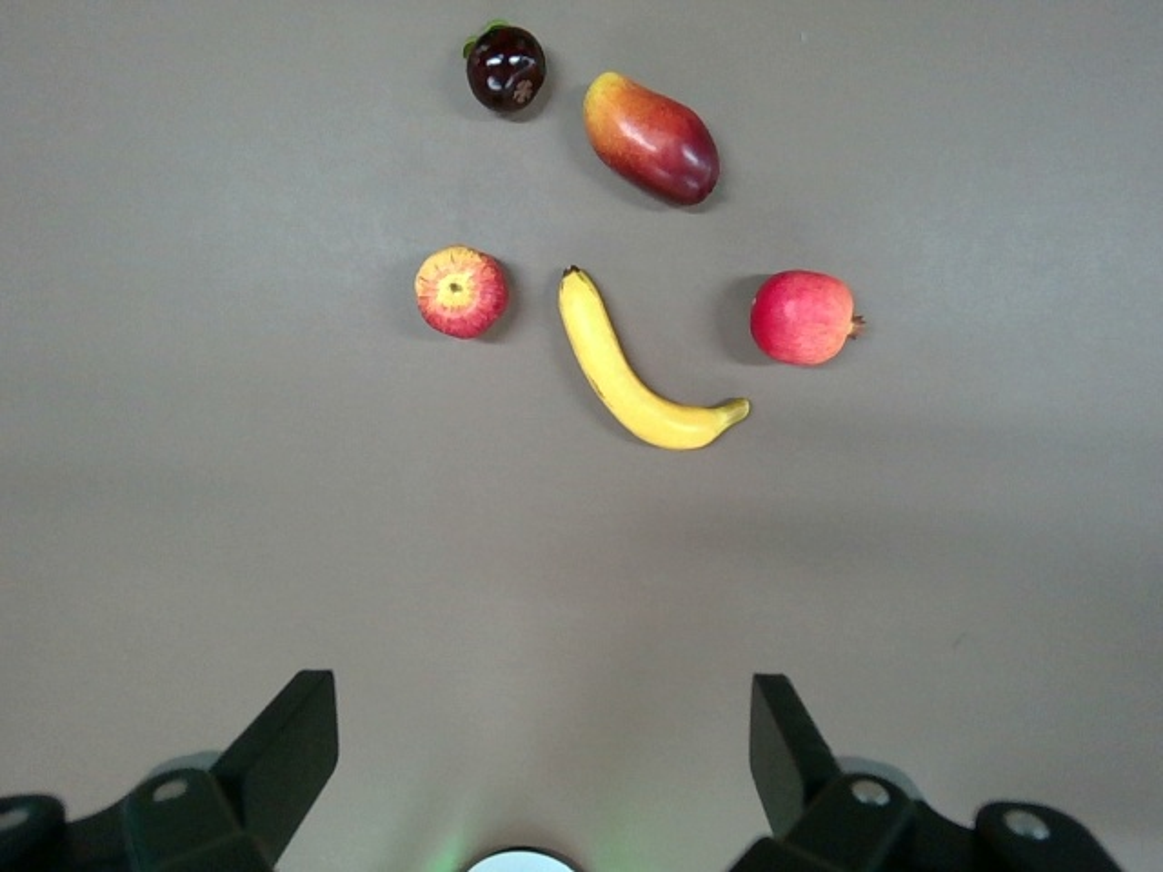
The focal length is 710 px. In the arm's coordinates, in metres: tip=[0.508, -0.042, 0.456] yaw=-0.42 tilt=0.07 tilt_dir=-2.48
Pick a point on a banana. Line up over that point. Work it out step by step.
Banana: pixel (626, 389)
Spot straight below the gripper: (593, 435)
Error right in the picture ≈ 0.028 m
Error up in the picture ≈ 0.042 m
Picture right, in the arm's axes = (cos(yaw), sin(yaw)) = (cos(-0.42), sin(-0.42)) = (0.913, -0.408)
Picture up, in the arm's axes = (-sin(yaw), cos(yaw)) = (0.408, 0.913)
Move = error right * picture right + error up * picture up = 0.028 * (0.913, -0.408) + 0.042 * (0.408, 0.913) = (0.043, 0.027) m
Target = tip + move = (0.508, -0.042) + (0.043, 0.027) = (0.551, -0.015) m
Distance to move = sqrt(0.043^2 + 0.027^2) = 0.051 m
Already lined up (within 0.02 m)? 0.051 >= 0.02, so no
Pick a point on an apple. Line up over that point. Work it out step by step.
Apple: pixel (464, 295)
Spot straight below the gripper: (593, 435)
Error right in the picture ≈ -0.095 m
Error up in the picture ≈ 0.120 m
Picture right, in the arm's axes = (cos(yaw), sin(yaw)) = (cos(-0.42), sin(-0.42)) = (0.913, -0.408)
Picture up, in the arm's axes = (-sin(yaw), cos(yaw)) = (0.408, 0.913)
Move = error right * picture right + error up * picture up = -0.095 * (0.913, -0.408) + 0.120 * (0.408, 0.913) = (-0.038, 0.148) m
Target = tip + move = (0.508, -0.042) + (-0.038, 0.148) = (0.470, 0.106) m
Distance to move = sqrt((-0.038)^2 + 0.148^2) = 0.153 m
Already lined up (within 0.02 m)? 0.153 >= 0.02, so no
